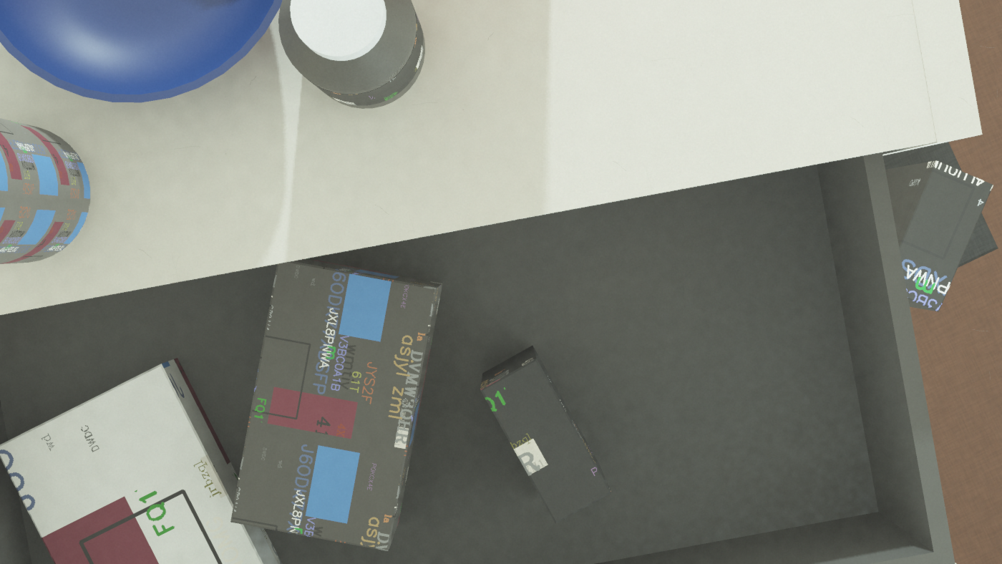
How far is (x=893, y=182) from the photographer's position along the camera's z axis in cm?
109.2

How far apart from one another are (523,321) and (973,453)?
50.74 inches

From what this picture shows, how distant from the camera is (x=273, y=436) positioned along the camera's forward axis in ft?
2.21

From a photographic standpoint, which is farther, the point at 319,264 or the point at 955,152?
the point at 955,152

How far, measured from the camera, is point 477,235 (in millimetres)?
740

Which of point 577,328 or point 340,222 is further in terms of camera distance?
point 577,328

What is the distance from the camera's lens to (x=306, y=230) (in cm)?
60.2

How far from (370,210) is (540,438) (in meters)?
0.13

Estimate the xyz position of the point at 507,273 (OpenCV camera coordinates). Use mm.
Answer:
(3, -4, 741)

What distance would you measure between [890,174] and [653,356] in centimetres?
43.9

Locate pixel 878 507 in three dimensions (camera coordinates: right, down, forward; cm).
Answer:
(18.1, 10.8, 74.2)

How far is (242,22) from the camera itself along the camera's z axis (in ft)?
1.92

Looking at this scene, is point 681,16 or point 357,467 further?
point 357,467

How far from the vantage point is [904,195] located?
104.7 cm

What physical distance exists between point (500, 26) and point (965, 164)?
1.39 metres

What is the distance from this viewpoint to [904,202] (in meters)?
1.04

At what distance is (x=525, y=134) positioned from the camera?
0.60 metres

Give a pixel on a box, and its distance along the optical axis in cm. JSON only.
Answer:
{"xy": [336, 402], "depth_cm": 67.4}
